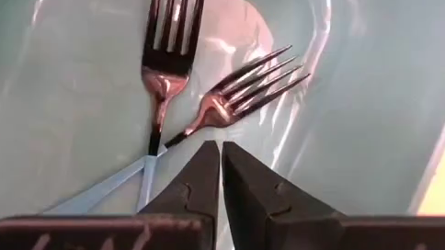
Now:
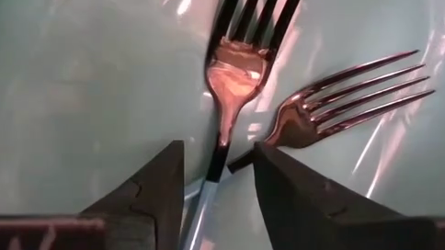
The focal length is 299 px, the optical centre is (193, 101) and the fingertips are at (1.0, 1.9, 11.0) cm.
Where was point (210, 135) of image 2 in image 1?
[149, 122]
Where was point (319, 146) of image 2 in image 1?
[238, 125]
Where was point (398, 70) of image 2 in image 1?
[283, 61]
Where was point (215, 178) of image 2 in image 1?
[154, 153]
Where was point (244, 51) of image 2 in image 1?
[169, 59]
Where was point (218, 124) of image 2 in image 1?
[154, 114]
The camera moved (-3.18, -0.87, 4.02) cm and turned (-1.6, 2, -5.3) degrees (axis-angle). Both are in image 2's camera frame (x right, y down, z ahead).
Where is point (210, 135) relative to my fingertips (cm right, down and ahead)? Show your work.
Same point in image 1: (149, 122)
Lens distortion: small
Corrected for the turn = (149, 122) rotated by (1.6, -2, 5.3) degrees = (137, 109)
Disparity in x = 137 - 210 = -73 px
Pixels from centre = 137 - 193 = -56 px
Depth = (focal length · move right - pixels from centre · move ahead) / disparity = (299 · (-3.18) - (-56) · 4.02) / (-73) = (-950.82 - (-225.12)) / (-73) = -725.7 / (-73) = 9.9 cm
Right of the camera = (x - centre x) · depth / focal length = (210 - 193) · 9.9 / 299 = 0.6 cm
Down from the camera = (y - centre y) · depth / focal length = (135 - 101) · 9.9 / 299 = 1.1 cm
From the fingertips = (right, down, depth) - fingertips = (0.6, 1.1, 9.9) - (1.0, 1.9, 11.0) = (-0.4, -0.8, -1.1) cm
Between the fingers? maybe
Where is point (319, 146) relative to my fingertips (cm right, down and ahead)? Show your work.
Same point in image 1: (238, 125)
Lens distortion: small
Corrected for the turn = (238, 125) rotated by (1.6, -2, 5.3) degrees = (225, 120)
Disparity in x = 225 - 319 = -94 px
Pixels from centre = 225 - 193 = 32 px
Depth = (focal length · move right - pixels from centre · move ahead) / disparity = (299 · (-3.18) - 32 · 4.02) / (-94) = (-950.82 - 128.64) / (-94) = -1079.46 / (-94) = 11.5 cm
Right of the camera = (x - centre x) · depth / focal length = (319 - 193) · 11.5 / 299 = 4.8 cm
Down from the camera = (y - centre y) · depth / focal length = (146 - 101) · 11.5 / 299 = 1.7 cm
From the fingertips = (right, down, depth) - fingertips = (4.8, 1.7, 11.5) - (1.0, 1.9, 11.0) = (3.8, -0.2, 0.5) cm
Between the fingers? maybe
